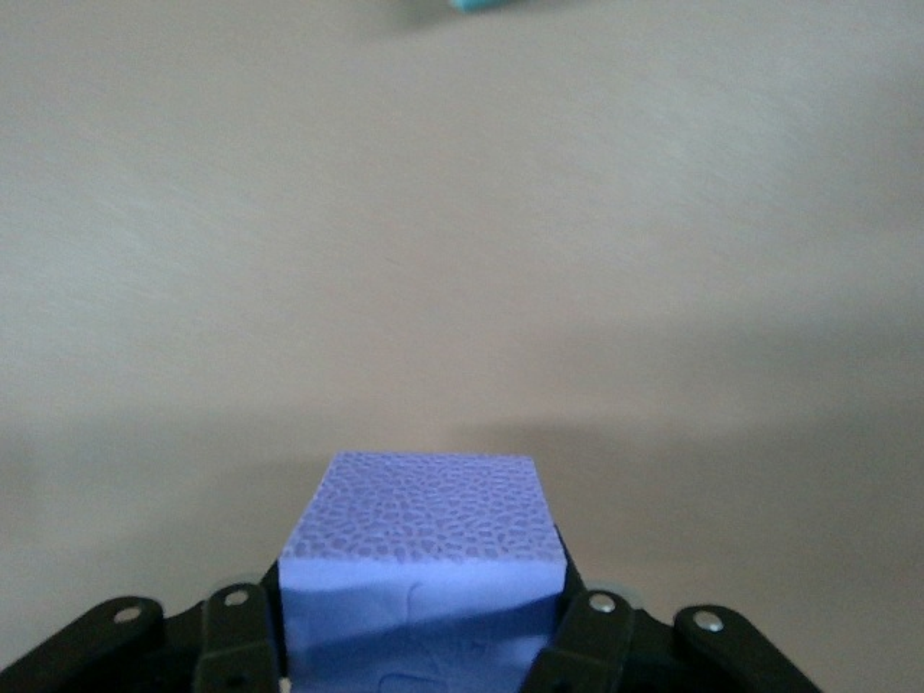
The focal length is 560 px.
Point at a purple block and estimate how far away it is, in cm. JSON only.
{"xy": [422, 562], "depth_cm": 11.2}
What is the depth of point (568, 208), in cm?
24.1
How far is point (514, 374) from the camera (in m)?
0.248
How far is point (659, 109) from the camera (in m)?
0.238
